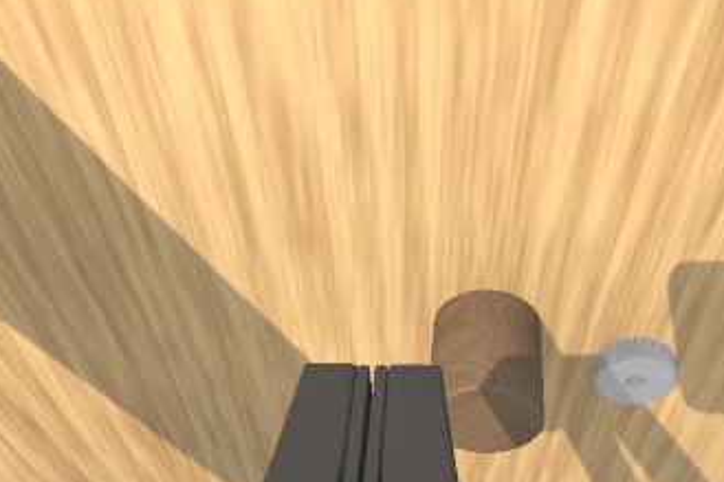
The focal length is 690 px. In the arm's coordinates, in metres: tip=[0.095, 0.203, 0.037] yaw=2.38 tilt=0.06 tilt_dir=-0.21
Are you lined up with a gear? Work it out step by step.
Gear: pixel (634, 370)
Spot straight below the gripper: (419, 101)
Gap right in the picture ~ 0.070 m
Gap up in the picture ~ -0.089 m
Picture right, in the arm's axes = (cos(yaw), sin(yaw)) = (cos(2.38), sin(2.38)) = (-0.724, 0.690)
Picture up, in the arm's axes = (-sin(yaw), cos(yaw)) = (-0.690, -0.724)
Move = gap right * picture right + gap up * picture up = 0.070 * (-0.724, 0.690) + (-0.089) * (-0.690, -0.724) = (0.011, 0.113) m
New position = tip + move = (0.095, 0.203) + (0.011, 0.113) = (0.106, 0.316) m
Length of the move = sqrt(0.011**2 + 0.113**2) = 0.114 m
Lined up (within 0.02 m)? 0.114 >= 0.02, so no
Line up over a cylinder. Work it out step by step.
Cylinder: pixel (489, 370)
Spot straight below the gripper: (419, 101)
Gap right in the picture ~ 0.021 m
Gap up in the picture ~ -0.063 m
Picture right, in the arm's axes = (cos(yaw), sin(yaw)) = (cos(2.38), sin(2.38)) = (-0.724, 0.690)
Picture up, in the arm's axes = (-sin(yaw), cos(yaw)) = (-0.690, -0.724)
Move = gap right * picture right + gap up * picture up = 0.021 * (-0.724, 0.690) + (-0.063) * (-0.690, -0.724) = (0.028, 0.060) m
New position = tip + move = (0.095, 0.203) + (0.028, 0.060) = (0.123, 0.263) m
Length of the move = sqrt(0.028**2 + 0.060**2) = 0.066 m
Lined up to begin with (within 0.02 m)? 0.066 >= 0.02, so no
